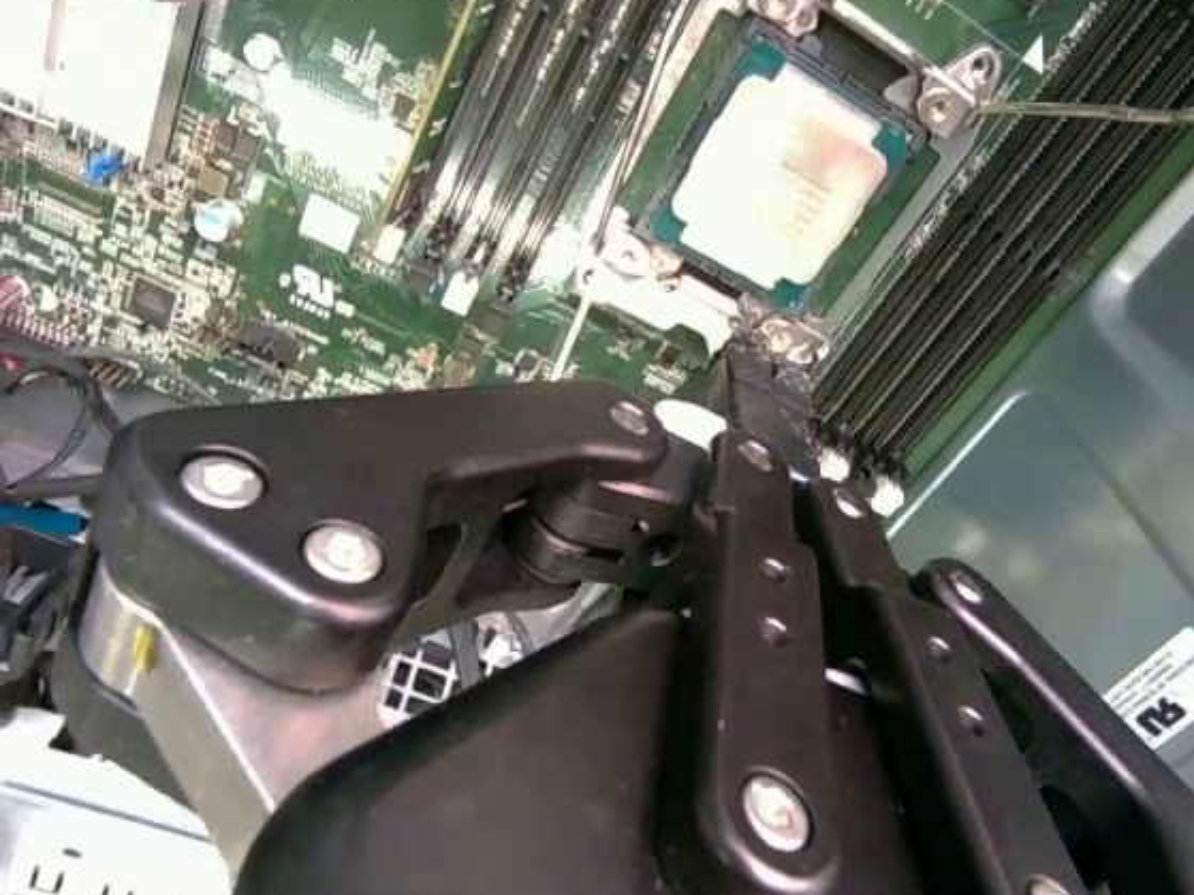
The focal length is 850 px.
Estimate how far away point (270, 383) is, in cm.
24.7
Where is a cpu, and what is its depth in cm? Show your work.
Position in the image: (802, 148)
Edges: (726, 266), (834, 95)
Size in the image = √((834 - 726)² + (266 - 95)²) = 202 px
True size ≈ 4.8 cm
Depth = focal length · true size / size in the image = 850 · 4.8 / 202 = 20.2 cm
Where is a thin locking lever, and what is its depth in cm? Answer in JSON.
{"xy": [1101, 112], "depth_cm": 16.2}
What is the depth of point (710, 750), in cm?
6.5
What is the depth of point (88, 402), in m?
0.241
